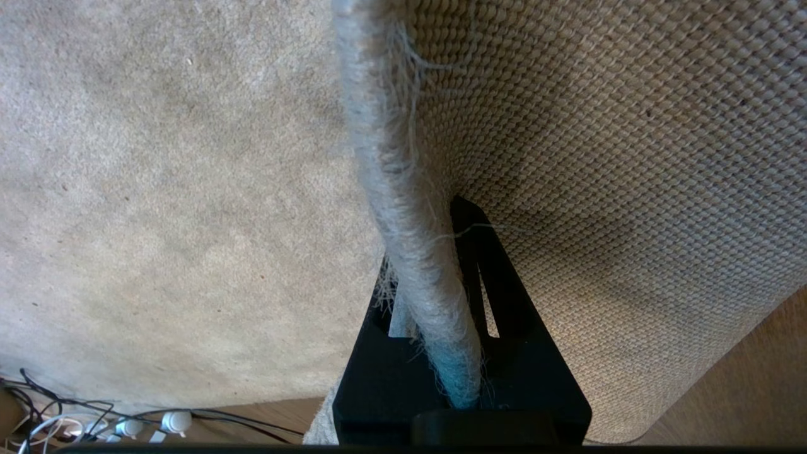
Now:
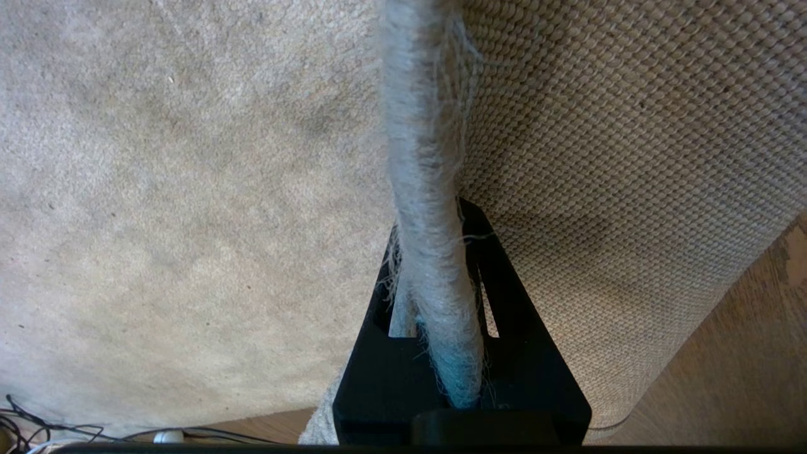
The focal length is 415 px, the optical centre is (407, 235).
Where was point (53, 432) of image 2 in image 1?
[64, 406]
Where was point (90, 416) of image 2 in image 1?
[101, 393]
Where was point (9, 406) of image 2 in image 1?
[22, 379]
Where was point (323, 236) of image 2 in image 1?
[341, 229]
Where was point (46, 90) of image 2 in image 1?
[60, 68]
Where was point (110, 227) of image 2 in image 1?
[123, 211]
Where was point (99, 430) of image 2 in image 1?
[110, 406]
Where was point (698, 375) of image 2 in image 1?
[723, 386]
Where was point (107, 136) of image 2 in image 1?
[122, 118]
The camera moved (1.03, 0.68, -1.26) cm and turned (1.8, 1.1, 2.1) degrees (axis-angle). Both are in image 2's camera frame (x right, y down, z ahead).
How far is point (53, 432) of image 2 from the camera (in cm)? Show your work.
Same point in image 1: (64, 406)
Lens distortion: small
With the camera's turn undone = (64, 406) rotated by (-1.8, -1.1, -2.1) degrees = (52, 437)
Parallax in y = 437 - 432 = 5 px, too small to triangulate
Estimated depth ≈ 90.6 cm
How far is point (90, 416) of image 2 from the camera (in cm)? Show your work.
Same point in image 1: (101, 393)
Lens distortion: small
With the camera's turn undone = (101, 393) rotated by (-1.8, -1.1, -2.1) degrees = (91, 422)
Parallax in y = 422 - 416 = 6 px, too small to triangulate
Estimated depth ≈ 80.5 cm
